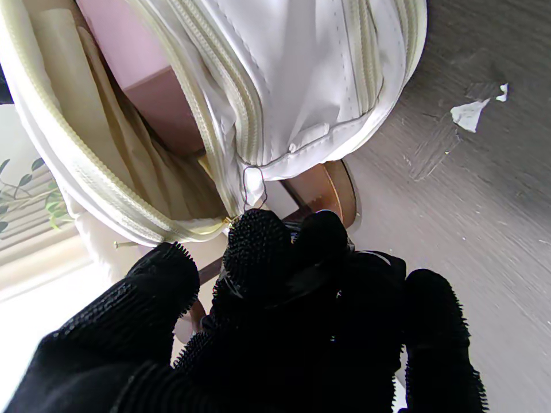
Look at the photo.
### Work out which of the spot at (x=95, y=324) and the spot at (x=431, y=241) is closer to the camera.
The spot at (x=95, y=324)

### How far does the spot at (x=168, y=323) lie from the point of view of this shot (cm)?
9.7 cm

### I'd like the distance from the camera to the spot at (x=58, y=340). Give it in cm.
7.6 cm

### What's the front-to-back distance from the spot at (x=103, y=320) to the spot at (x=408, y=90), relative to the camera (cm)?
5.7 cm

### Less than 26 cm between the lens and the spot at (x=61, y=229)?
No

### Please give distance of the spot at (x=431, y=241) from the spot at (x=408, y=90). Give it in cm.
8.6 cm

